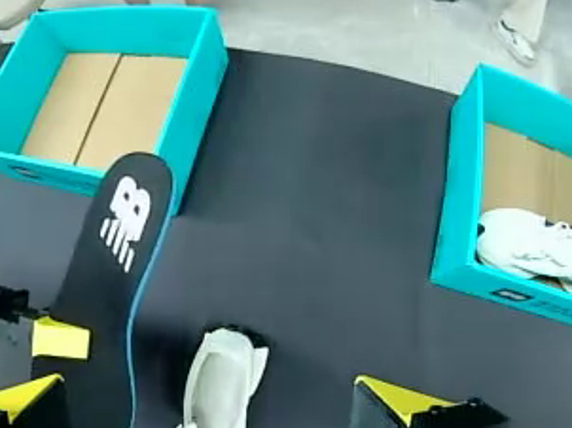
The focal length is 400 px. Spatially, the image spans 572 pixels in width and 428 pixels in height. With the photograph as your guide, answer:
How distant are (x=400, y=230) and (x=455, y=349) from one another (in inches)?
7.74

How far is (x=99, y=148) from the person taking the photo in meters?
0.629

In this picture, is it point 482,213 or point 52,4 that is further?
point 52,4

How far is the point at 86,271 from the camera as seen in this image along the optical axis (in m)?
0.244

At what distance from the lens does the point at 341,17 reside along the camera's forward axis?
1.690 m

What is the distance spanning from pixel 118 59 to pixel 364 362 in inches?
26.95

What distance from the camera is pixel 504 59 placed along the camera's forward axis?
1.625 m

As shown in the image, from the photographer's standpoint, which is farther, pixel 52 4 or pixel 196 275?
pixel 52 4

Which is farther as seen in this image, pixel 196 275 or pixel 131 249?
pixel 196 275

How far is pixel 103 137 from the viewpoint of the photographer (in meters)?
0.635

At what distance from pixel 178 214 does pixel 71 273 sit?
353mm

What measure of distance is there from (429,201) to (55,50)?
745mm

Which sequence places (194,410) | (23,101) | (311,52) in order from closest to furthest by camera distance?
(194,410)
(23,101)
(311,52)

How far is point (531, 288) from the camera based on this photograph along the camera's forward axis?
0.426 m

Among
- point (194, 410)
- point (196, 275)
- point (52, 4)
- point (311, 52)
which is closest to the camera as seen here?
point (194, 410)

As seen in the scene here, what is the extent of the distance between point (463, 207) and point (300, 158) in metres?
0.258

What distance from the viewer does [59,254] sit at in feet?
1.907

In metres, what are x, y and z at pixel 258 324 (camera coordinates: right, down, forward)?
(-0.036, 0.156, 0.546)

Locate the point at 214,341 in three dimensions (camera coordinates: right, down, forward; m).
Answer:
(-0.082, 0.153, 0.454)

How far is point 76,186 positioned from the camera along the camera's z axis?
0.559 m

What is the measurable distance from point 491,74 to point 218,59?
0.432 m

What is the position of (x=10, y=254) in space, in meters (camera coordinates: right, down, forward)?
(-0.486, 0.068, 0.583)

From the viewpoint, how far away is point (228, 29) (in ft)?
5.525
